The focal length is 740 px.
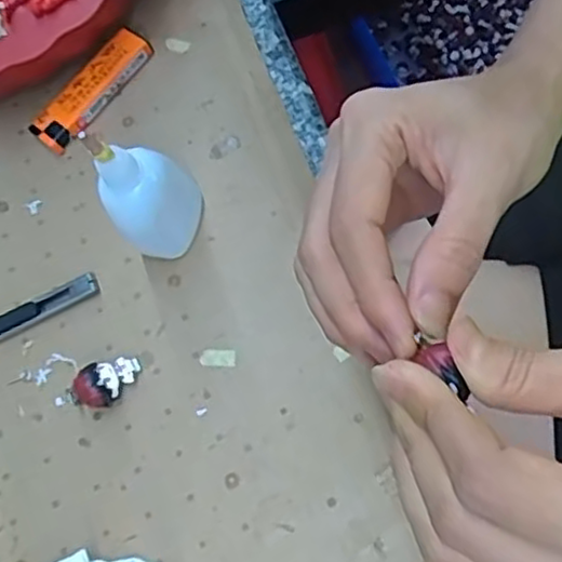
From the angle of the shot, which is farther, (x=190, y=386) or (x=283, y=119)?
(x=283, y=119)

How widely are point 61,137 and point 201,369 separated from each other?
0.15 metres

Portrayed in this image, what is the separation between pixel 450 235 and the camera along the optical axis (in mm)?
227

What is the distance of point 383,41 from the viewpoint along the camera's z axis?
1218 millimetres

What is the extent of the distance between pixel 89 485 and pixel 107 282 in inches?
3.77

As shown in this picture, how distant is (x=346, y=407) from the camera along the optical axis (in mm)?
345

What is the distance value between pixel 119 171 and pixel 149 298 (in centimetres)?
7.8

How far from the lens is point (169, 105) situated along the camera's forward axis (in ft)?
1.35

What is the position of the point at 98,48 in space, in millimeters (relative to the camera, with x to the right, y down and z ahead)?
(-104, -135, 420)

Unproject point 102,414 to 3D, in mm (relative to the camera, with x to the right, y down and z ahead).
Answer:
(-83, 61, 367)

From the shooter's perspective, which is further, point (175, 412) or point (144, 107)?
point (144, 107)

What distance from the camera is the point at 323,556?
12.99 inches

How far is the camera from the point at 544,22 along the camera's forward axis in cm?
27.7

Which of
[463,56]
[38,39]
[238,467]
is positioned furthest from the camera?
[463,56]

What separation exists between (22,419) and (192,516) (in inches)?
3.83

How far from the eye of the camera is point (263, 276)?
1.229 feet

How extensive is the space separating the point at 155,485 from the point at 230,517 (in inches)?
1.50

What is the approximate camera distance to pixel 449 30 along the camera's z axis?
1.21 meters

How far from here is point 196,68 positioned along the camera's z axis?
1.368ft

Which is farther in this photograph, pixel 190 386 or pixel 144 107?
pixel 144 107

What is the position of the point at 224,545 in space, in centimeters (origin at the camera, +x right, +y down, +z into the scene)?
(-2.3, 11.2, 34.0)

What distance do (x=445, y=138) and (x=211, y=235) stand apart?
16.9 cm

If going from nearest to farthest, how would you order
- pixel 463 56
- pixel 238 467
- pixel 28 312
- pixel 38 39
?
1. pixel 238 467
2. pixel 28 312
3. pixel 38 39
4. pixel 463 56
